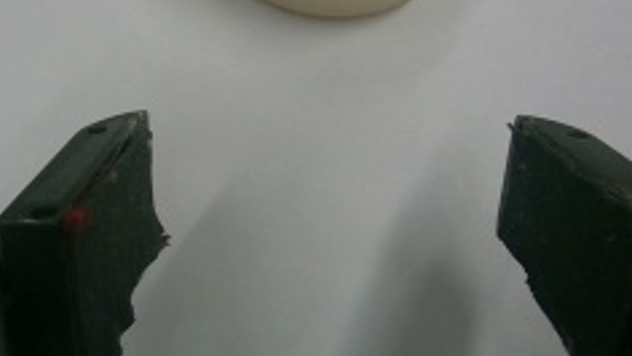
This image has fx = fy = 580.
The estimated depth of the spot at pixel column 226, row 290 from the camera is 116 mm.
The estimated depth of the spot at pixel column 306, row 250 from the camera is 121 mm.
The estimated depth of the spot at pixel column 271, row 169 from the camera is 128 mm.
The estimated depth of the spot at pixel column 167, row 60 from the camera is 139 mm.
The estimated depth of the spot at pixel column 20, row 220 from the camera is 64 mm.
